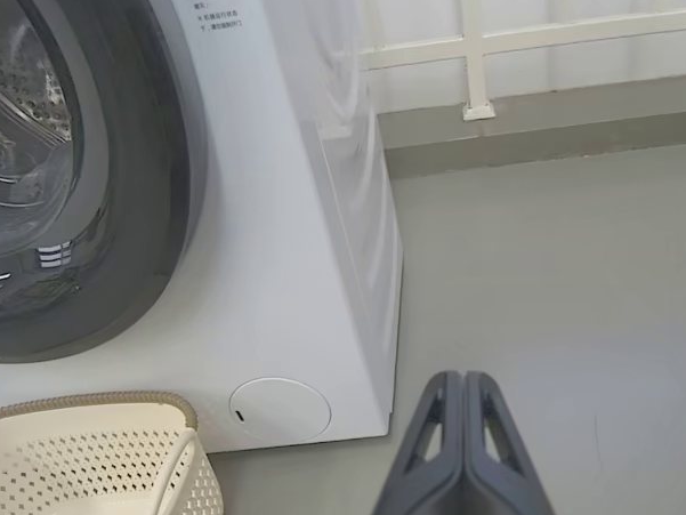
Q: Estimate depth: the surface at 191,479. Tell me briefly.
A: Relative to the camera, the surface at 191,479 sits at a depth of 50.6 centimetres.
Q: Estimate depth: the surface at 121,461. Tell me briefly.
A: Relative to the camera, the surface at 121,461 sits at a depth of 62.4 centimetres.
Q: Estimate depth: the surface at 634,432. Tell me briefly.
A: Relative to the camera, the surface at 634,432 sits at a depth of 52.9 centimetres.
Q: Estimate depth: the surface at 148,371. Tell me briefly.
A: Relative to the camera, the surface at 148,371 sits at a depth of 57.6 centimetres.
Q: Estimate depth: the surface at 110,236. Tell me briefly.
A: Relative to the camera, the surface at 110,236 sits at a depth of 45.6 centimetres.
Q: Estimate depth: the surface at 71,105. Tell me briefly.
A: Relative to the camera, the surface at 71,105 sits at a depth of 41.5 centimetres.
